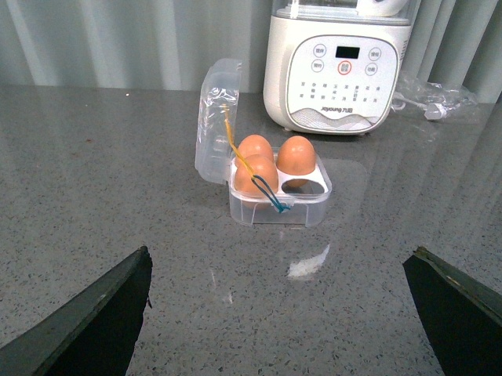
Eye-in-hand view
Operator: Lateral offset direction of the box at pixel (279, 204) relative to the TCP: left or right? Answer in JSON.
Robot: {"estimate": "right"}
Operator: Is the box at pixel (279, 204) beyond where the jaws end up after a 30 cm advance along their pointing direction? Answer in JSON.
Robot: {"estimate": false}
